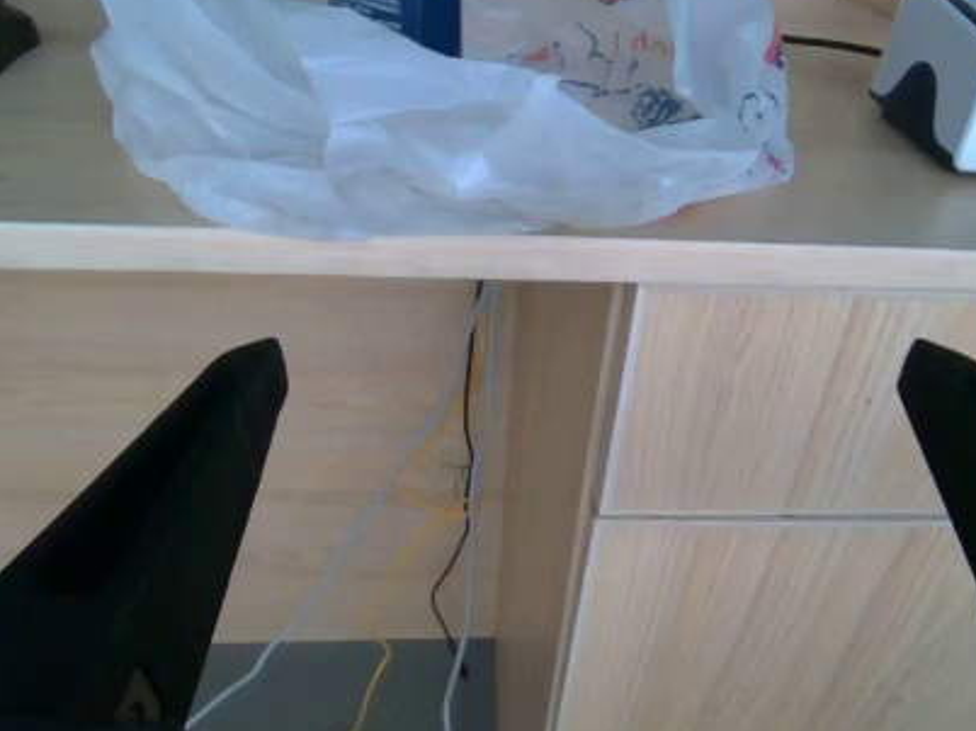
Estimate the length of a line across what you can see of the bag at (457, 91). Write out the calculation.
Actual span ~ 28.6 cm
Opposite edges: (105, 91), (785, 91)
Span in the image = 785 - 105 = 680 px
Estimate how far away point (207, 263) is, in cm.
28.1
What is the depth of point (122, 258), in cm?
27.9
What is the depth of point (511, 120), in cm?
20.5
